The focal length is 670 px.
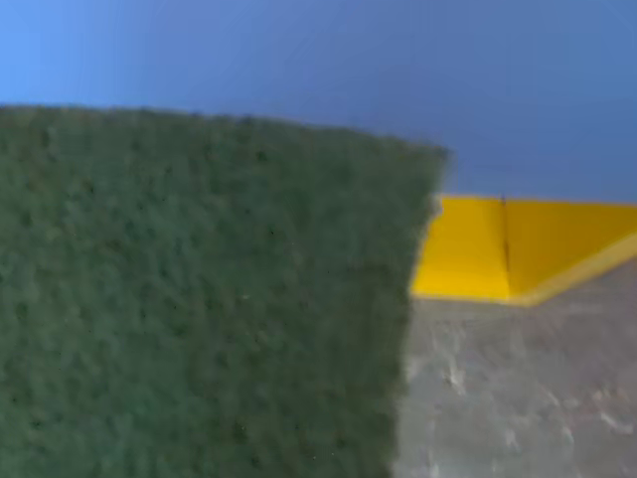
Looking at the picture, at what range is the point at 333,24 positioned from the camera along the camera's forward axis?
199 millimetres

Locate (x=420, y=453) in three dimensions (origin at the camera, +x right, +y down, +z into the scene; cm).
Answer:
(3.8, 8.4, 31.4)

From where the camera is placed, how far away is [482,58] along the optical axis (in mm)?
200

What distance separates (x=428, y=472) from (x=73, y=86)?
215mm

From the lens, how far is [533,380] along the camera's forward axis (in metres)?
0.328

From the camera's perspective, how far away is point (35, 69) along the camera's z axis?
18.7cm

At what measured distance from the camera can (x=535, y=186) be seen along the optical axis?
19.6 cm

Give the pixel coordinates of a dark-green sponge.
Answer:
[98, 342]

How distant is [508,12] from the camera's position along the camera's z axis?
0.671 ft

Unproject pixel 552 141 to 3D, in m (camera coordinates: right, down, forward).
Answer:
(0.055, -0.024, 0.196)

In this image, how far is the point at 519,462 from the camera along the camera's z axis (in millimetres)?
318

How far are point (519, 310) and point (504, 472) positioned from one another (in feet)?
0.211

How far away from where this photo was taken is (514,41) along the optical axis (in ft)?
0.664
